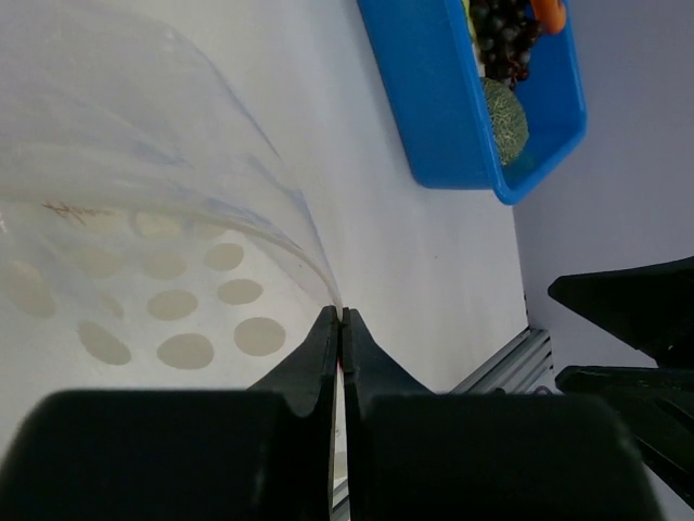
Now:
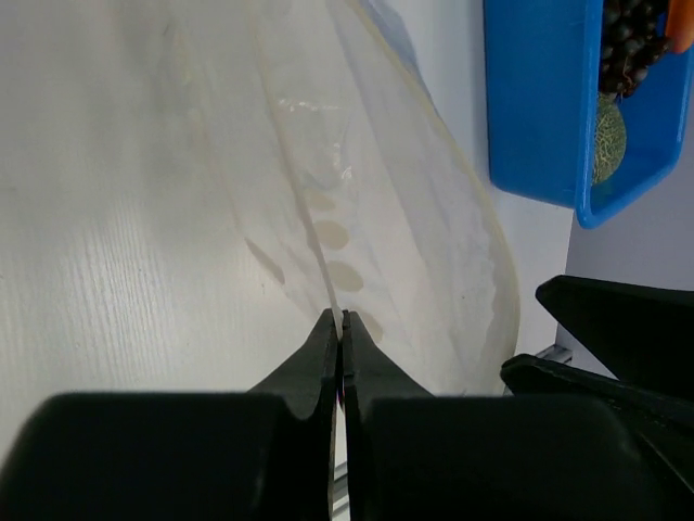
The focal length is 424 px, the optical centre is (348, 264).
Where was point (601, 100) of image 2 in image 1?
[491, 85]
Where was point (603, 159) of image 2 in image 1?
[507, 137]
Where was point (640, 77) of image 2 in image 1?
[525, 59]
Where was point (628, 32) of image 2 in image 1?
[501, 22]
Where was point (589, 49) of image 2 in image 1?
[460, 40]
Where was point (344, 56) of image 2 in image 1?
[232, 92]
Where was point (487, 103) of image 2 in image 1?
[392, 110]
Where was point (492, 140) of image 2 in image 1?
[406, 143]
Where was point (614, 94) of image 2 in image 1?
[508, 80]
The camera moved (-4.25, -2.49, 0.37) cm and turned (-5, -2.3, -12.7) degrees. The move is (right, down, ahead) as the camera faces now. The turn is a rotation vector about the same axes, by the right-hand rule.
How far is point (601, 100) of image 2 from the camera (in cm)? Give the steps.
In image 1: (491, 85)
Lens distortion: small
Corrected for the turn = (491, 85) rotated by (5, 2.3, 12.7) degrees = (558, 77)
Shift in x = 558 - 601 = -43 px
Pixels from centre = 558 - 348 = 210 px
Depth = (focal length × move right - pixels from centre × move ahead) / shift = (424 × (-4.25) - 210 × 0.37) / (-43) = (-1802 - 77.7) / (-43) = -1879.7 / (-43) = 43.7 cm
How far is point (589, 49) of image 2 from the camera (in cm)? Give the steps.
In image 1: (460, 40)
Lens distortion: small
Corrected for the turn = (460, 40) rotated by (5, 2.3, 12.7) degrees = (538, 22)
Shift in x = 538 - 589 = -51 px
Pixels from centre = 538 - 348 = 190 px
Depth = (focal length × move right - pixels from centre × move ahead) / shift = (424 × (-4.25) - 190 × 0.37) / (-51) = (-1802 - 70.3) / (-51) = -1872.3 / (-51) = 36.7 cm
